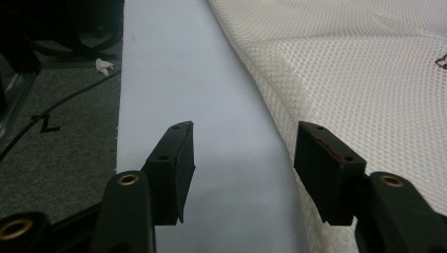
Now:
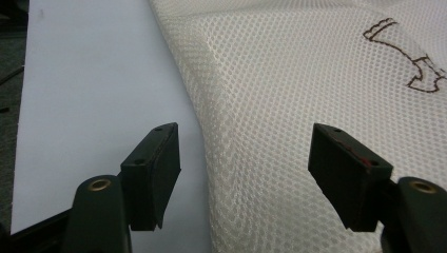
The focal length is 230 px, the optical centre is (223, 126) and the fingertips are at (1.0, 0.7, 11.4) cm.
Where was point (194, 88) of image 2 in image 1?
[277, 104]
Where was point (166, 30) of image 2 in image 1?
[245, 52]
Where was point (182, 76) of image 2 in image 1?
[263, 94]
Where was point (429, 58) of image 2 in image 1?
out of view
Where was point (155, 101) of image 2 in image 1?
[236, 116]
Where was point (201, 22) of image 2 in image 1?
[281, 46]
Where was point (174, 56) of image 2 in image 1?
[254, 75]
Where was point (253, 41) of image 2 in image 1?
[329, 65]
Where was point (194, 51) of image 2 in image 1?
[278, 70]
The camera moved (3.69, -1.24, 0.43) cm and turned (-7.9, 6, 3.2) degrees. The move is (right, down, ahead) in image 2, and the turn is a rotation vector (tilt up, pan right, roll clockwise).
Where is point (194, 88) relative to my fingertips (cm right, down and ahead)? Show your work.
Same point in image 1: (277, 104)
Lens distortion: small
Without the rotation = (277, 104) rotated by (7.9, -6, -3.2) degrees = (251, 70)
Disparity in x = 251 − 194 = 57 px
Pixels from centre = 251 − 223 = 28 px
Depth = (focal length × move right − pixels from centre × move ahead) ÷ disparity = (230 × 3.69 − 28 × 0.43) ÷ 57 = (848.7 − 12.04) ÷ 57 = 836.66 ÷ 57 = 14.7 cm
Right of the camera = (x − centre x) × depth ÷ focal length = (194 − 223) × 14.7 ÷ 230 = -1.9 cm
Down from the camera = (y − centre y) × depth ÷ focal length = (88 − 126) × 14.7 ÷ 230 = -2.4 cm
From the fingertips = (right, down, depth) − fingertips = (-1.9, -2.4, 14.7) − (1.0, 0.7, 11.4) = (-2.9, -3.1, 3.3) cm
Between the fingers? no
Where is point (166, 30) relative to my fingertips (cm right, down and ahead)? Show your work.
Same point in image 1: (245, 52)
Lens distortion: small
Without the rotation = (245, 52) rotated by (7.9, -6, -3.2) degrees = (216, 15)
Disparity in x = 216 − 166 = 50 px
Pixels from centre = 216 − 223 = -7 px
Depth = (focal length × move right − pixels from centre × move ahead) ÷ disparity = (230 × 3.69 − (-7) × 0.43) ÷ 50 = (848.7 − (-3.01)) ÷ 50 = 851.71 ÷ 50 = 17.0 cm
Right of the camera = (x − centre x) × depth ÷ focal length = (166 − 223) × 17.0 ÷ 230 = -4.2 cm
Down from the camera = (y − centre y) × depth ÷ focal length = (30 − 126) × 17.0 ÷ 230 = -7.1 cm
From the fingertips = (right, down, depth) − fingertips = (-4.2, -7.1, 17.0) − (1.0, 0.7, 11.4) = (-5.2, -7.8, 5.6) cm
Between the fingers? no
